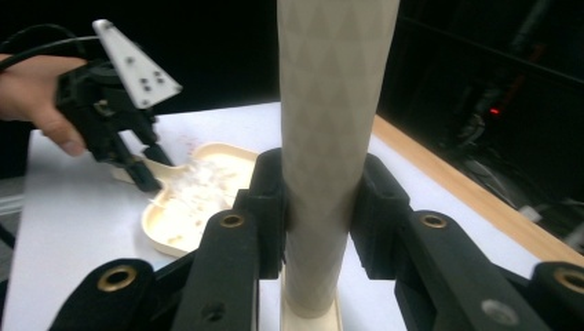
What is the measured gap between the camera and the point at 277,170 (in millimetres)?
92

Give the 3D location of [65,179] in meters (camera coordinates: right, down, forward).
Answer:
(-0.257, 0.017, 0.338)

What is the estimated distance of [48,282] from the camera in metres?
0.246

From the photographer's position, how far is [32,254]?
0.263 meters

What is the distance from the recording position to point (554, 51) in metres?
1.513

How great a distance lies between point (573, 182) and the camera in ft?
4.533

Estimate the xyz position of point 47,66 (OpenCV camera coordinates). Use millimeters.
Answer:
(-226, -91, 276)

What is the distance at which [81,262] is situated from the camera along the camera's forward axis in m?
0.263

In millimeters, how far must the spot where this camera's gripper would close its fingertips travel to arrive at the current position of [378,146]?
414

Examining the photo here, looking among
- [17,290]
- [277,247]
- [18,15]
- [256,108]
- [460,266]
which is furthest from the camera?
[18,15]

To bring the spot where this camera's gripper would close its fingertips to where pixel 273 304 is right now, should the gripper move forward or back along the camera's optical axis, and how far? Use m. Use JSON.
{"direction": "forward", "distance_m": 0.147}

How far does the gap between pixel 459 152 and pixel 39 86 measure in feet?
6.388

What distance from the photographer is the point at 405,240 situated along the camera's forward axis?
0.071 m

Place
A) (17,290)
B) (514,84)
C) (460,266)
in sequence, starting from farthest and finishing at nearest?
(514,84) > (17,290) > (460,266)

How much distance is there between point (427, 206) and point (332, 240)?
347 millimetres

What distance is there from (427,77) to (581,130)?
72.6 centimetres

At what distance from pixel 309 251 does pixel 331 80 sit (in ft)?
0.190

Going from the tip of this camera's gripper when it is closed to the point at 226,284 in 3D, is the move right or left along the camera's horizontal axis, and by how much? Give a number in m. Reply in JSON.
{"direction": "left", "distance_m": 0.020}

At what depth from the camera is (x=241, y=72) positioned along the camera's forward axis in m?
1.001

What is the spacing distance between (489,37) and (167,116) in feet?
4.736

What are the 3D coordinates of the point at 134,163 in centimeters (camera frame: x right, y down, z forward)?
(-16.2, -0.2, 30.7)

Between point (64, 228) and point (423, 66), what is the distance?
1.441 metres

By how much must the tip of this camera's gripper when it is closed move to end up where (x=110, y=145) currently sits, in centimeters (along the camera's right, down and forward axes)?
(-18.5, -2.6, 17.7)

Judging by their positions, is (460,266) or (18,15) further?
(18,15)

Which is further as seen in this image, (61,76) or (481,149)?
(481,149)

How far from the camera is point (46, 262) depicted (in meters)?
0.259

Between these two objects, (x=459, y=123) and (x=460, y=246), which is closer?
(x=460, y=246)
